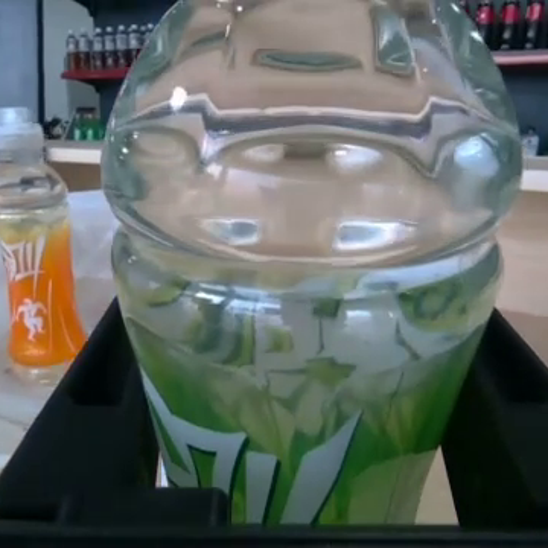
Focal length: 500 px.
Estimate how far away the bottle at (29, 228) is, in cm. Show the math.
True size: about 23.5 cm
Edges: (13, 108), (50, 384)
Size in the image = sqrt((50 - 13)^2 + (384 - 108)^2) = 278 px
Distance from the camera = focal length * true size / size in the image = 500 * 23.5 / 278 = 42.3 cm
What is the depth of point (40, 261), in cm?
41.7
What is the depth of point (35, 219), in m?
0.407
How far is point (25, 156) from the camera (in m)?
0.404
